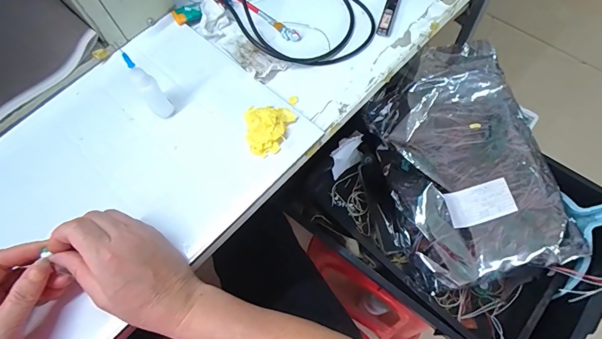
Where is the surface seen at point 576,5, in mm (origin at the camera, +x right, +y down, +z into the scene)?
(1089, -646, 1428)

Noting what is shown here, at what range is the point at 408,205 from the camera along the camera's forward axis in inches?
23.06

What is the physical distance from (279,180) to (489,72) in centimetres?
42.3

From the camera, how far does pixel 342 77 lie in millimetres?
437

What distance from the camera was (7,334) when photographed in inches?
11.41

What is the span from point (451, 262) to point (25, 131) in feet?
1.965

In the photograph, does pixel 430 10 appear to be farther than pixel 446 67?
No

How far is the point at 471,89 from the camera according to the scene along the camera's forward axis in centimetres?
57.0

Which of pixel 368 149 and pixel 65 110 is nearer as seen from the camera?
pixel 65 110

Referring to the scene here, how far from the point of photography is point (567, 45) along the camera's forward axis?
139.0cm

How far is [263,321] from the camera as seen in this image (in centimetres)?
30.4

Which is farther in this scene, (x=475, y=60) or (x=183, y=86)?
(x=475, y=60)

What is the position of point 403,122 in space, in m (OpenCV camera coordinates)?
(0.163, -0.074, 0.571)

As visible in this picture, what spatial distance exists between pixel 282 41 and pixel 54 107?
0.969ft

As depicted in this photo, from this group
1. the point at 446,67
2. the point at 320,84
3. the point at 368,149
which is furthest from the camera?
the point at 368,149

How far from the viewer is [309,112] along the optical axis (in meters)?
0.422

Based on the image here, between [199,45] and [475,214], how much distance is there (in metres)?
0.448

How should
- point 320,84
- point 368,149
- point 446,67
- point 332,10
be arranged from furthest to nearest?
point 368,149, point 446,67, point 332,10, point 320,84

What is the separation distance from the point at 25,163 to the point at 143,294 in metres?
0.253

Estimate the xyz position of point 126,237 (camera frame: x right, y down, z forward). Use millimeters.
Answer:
(-147, 57, 304)

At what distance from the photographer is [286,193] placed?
1.937 feet

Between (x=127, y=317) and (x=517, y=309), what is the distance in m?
0.555

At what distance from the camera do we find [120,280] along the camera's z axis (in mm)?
285
